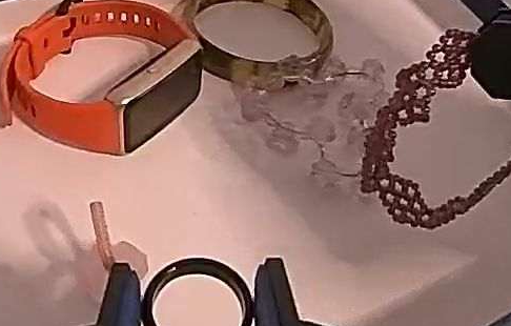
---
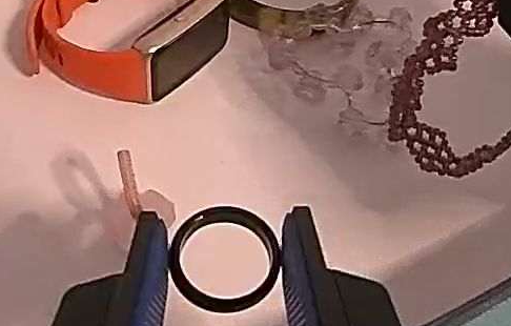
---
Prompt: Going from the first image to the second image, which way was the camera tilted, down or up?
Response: down

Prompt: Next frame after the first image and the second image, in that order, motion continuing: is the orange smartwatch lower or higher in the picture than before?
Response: higher

